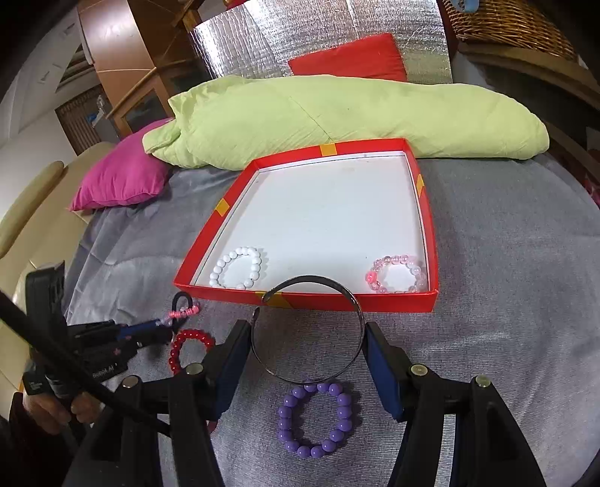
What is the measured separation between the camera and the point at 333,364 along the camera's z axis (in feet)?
0.52

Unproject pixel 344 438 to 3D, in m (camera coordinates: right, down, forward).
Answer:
(0.027, 0.116, 0.119)

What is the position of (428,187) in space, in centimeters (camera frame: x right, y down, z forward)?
(15.6, -9.7, 24.7)

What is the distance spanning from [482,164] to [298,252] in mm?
319

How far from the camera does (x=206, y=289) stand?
21.3 cm

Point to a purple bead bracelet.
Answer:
[315,420]

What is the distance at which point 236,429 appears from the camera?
0.460ft

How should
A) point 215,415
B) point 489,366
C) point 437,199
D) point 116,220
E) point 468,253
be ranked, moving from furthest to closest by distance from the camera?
point 116,220, point 437,199, point 468,253, point 489,366, point 215,415

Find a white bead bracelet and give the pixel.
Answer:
[240,268]

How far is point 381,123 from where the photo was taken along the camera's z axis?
281 mm

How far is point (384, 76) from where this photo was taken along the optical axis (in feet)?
1.76

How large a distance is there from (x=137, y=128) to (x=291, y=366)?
3.948 feet

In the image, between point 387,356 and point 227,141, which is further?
point 227,141

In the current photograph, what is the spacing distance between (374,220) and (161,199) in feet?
1.88

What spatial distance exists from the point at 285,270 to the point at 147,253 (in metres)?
0.31

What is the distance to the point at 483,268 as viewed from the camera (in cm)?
16.2

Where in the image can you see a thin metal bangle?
[309, 330]

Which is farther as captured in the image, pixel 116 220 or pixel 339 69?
pixel 339 69

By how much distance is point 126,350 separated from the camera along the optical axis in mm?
147

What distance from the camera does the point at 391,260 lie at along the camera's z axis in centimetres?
18.6
